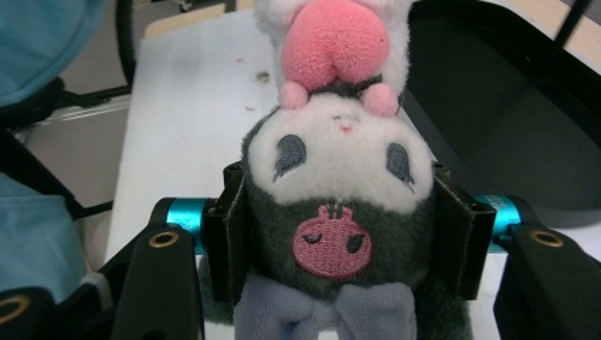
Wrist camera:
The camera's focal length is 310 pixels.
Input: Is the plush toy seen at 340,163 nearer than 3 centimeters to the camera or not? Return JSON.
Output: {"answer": false}
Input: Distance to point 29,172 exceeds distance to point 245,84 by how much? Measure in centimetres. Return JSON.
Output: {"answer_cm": 14.3}
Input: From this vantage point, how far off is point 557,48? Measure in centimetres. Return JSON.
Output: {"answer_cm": 28.3}
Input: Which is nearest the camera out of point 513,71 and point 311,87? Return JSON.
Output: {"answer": "point 311,87"}
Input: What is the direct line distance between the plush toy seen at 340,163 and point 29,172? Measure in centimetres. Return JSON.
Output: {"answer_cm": 65.0}
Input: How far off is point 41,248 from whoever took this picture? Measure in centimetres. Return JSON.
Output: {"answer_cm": 39.1}
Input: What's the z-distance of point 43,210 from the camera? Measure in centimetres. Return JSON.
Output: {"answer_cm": 41.3}
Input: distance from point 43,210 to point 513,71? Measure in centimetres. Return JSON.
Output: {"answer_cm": 60.3}
